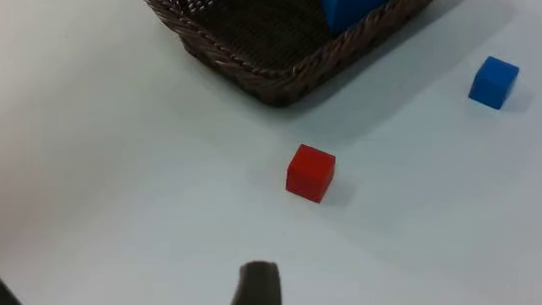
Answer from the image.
**Question:** If this photo were rotated 90 degrees counterclockwise, would the red block at 311,173 be below or above the small blue block at 492,81?
**Answer:** Below.

**Question:** If the photo were flipped upside down, which of the red block at 311,173 or the small blue block at 492,81 would end up nearer the top edge?
**Answer:** The red block.

**Question:** On a slide of this picture viewed from its reverse side, which way from the red block at 311,173 is the small blue block at 492,81, left or right?
**Answer:** Left.

